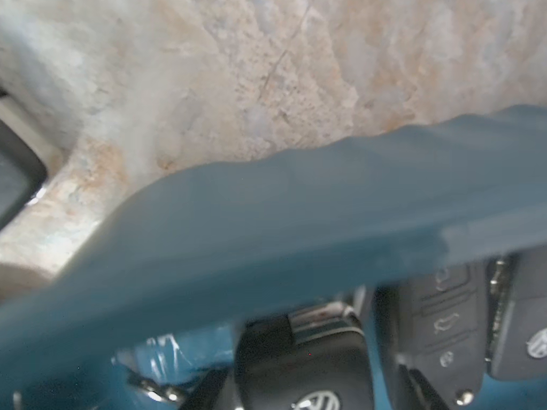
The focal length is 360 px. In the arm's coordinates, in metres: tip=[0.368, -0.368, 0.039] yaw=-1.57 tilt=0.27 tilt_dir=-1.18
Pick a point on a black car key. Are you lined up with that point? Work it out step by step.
Black car key: at (311, 396)
Where the gripper would land: (316, 381)
Offset right in the image ≈ -0.003 m
Offset up in the image ≈ 0.005 m (measured parallel to the ground, though from here the point appears below the landing spot)
Image right, in the arm's axes = (cos(yaw), sin(yaw)) = (cos(-1.57), sin(-1.57)) = (0.001, -1.000)
Image up, in the arm's axes = (-sin(yaw), cos(yaw)) = (1.000, 0.001)
Move = offset right × image right + offset up × image up = -0.003 × (0.001, -1.000) + 0.005 × (1.000, 0.001) = (0.005, 0.003) m
Target = tip + move = (0.368, -0.368) + (0.005, 0.003) = (0.373, -0.365) m
Distance to move = √(0.005² + 0.003²) = 0.006 m
Lined up (within 0.02 m)? 0.006 < 0.02, so yes
